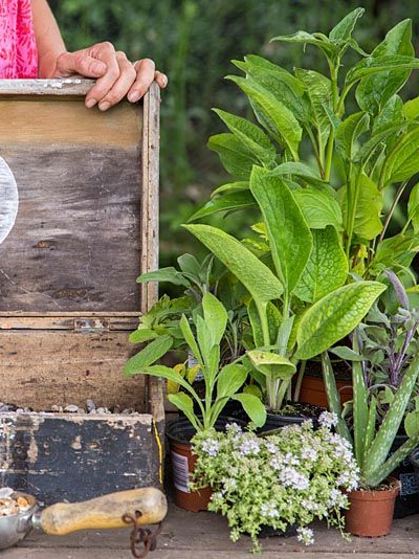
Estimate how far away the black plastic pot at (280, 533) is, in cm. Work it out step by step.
Edge pixels: (258, 532), (297, 531)
Actual size ~ 3.9 cm
Size in the image = sqrt((297 - 258)**2 + (532 - 531)**2) = 39 px
Focal length ~ 2620 px
Depth = focal length * actual size / size in the image = 2620 * 3.9 / 39 = 262.0 cm
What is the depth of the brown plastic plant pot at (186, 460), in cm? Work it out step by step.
Edge pixels: (225, 415), (189, 511)
Actual size ~ 10.6 cm
Size in the image = sqrt((225 - 189)**2 + (511 - 415)**2) = 103 px
Depth = focal length * actual size / size in the image = 2620 * 10.6 / 103 = 269.6 cm
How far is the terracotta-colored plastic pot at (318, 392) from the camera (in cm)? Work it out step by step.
Edge pixels: (300, 389), (352, 396)
Actual size ~ 5.6 cm
Size in the image = sqrt((352 - 300)**2 + (396 - 389)**2) = 52 px
Depth = focal length * actual size / size in the image = 2620 * 5.6 / 52 = 282.2 cm
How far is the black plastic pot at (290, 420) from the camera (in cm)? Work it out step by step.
Edge pixels: (259, 430), (318, 421)
Actual size ~ 6.1 cm
Size in the image = sqrt((318 - 259)**2 + (430 - 421)**2) = 60 px
Depth = focal length * actual size / size in the image = 2620 * 6.1 / 60 = 266.4 cm
